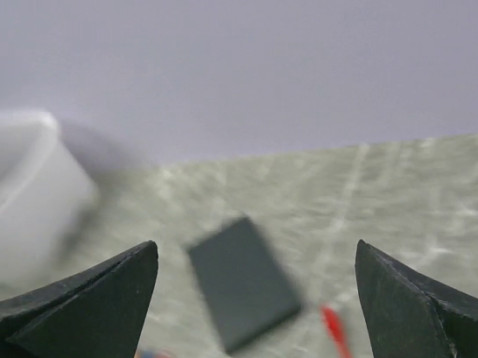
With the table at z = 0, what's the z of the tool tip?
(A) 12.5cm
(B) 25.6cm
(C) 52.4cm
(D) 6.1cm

(B)

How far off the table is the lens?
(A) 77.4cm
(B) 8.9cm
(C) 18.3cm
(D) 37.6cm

(D)

